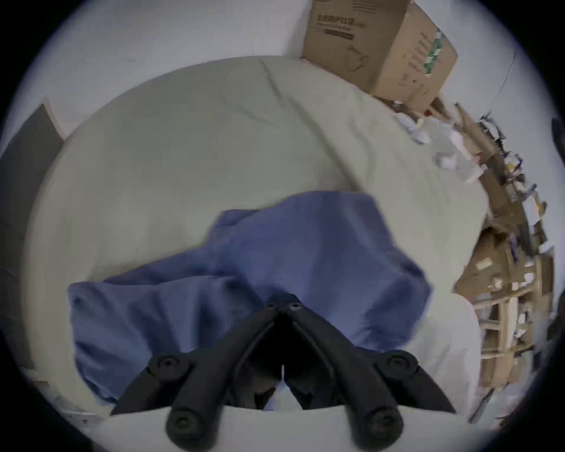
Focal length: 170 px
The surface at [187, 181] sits 7.1 in from the camera.
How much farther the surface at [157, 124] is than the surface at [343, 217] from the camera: 2.1 in.
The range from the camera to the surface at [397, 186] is 8.9 in.
